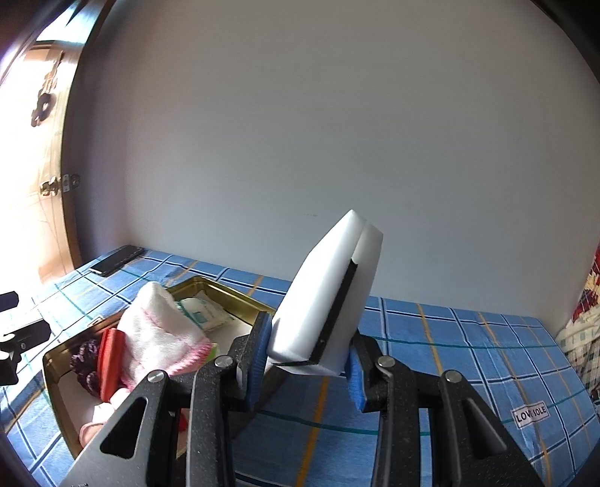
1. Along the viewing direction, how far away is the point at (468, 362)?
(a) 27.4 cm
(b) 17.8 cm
(a) 27.4 cm
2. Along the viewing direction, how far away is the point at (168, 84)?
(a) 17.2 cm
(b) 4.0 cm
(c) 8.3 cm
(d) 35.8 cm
(d) 35.8 cm
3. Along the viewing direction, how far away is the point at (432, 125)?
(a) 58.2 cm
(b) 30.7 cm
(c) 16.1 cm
(b) 30.7 cm
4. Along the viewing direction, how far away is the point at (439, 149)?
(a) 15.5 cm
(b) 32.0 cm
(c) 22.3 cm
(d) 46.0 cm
(b) 32.0 cm
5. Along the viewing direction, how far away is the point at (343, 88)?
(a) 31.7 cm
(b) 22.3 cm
(a) 31.7 cm
